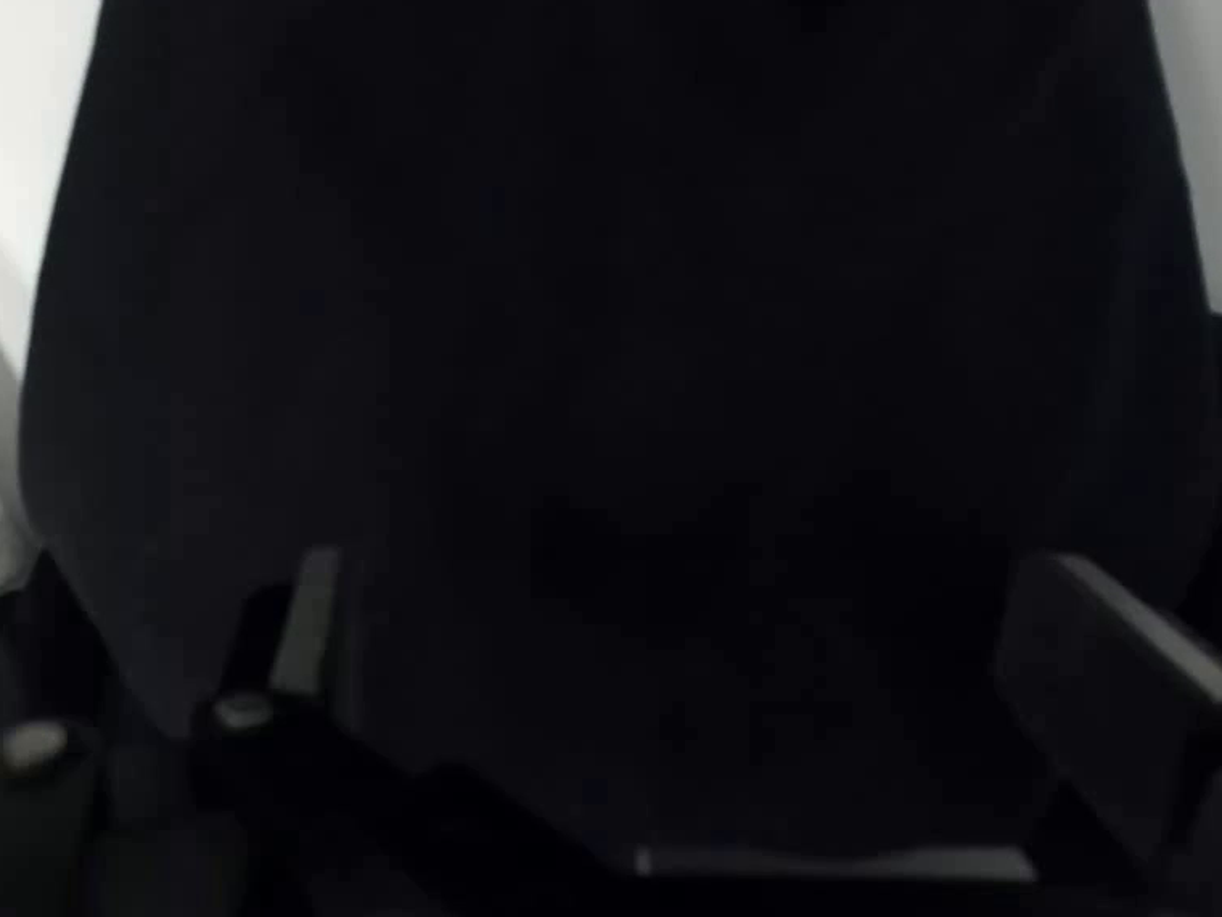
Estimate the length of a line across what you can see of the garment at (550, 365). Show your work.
Physical span ≈ 20.3 cm
Endpoints: (29, 365), (1217, 365)
Span in the image = 1217 - 29 = 1188 px
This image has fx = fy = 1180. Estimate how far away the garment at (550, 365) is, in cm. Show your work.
Distance = focal length · physical span / span in the image = 1180 · 20.3 / 1188 = 20.2 cm
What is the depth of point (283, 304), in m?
0.202
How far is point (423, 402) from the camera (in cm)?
20.0
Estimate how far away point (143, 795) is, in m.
0.110
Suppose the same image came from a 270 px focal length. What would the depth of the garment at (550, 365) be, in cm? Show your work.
Distance = focal length · physical span / span in the image = 270 · 20.3 / 1188 = 4.6 cm
